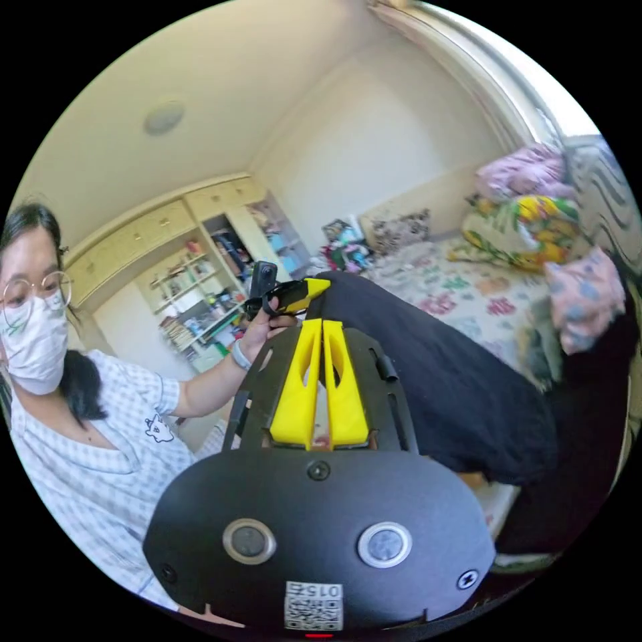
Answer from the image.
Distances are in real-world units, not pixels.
The spot at (461, 322) and the spot at (203, 203): distance?
~3.31m
Quick one: depth of the spot at (295, 248)?
~3.23m
When you look at this picture and think about how far things are from the camera, which would you say is nearer, the spot at (336, 186) or the spot at (185, 262)?
the spot at (336, 186)
